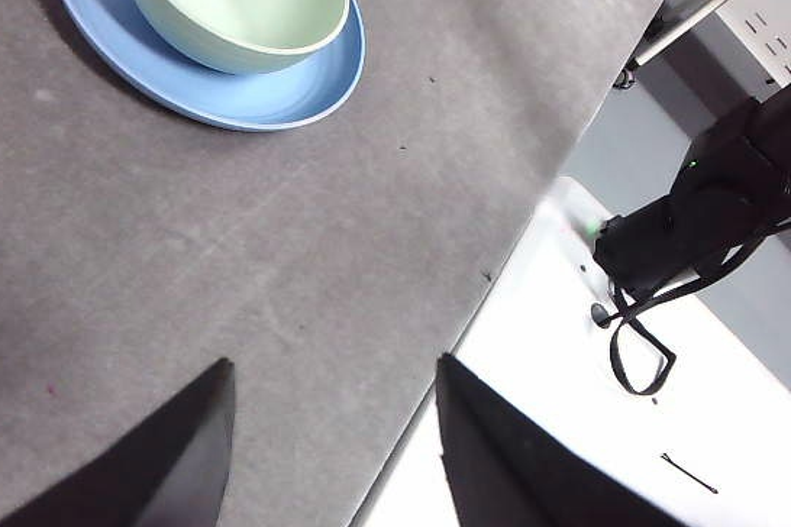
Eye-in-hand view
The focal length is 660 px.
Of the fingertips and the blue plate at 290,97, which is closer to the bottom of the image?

the fingertips

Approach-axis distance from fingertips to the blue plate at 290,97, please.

about 31.5cm

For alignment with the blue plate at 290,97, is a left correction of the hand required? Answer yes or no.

yes

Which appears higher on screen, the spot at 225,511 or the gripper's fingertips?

the gripper's fingertips

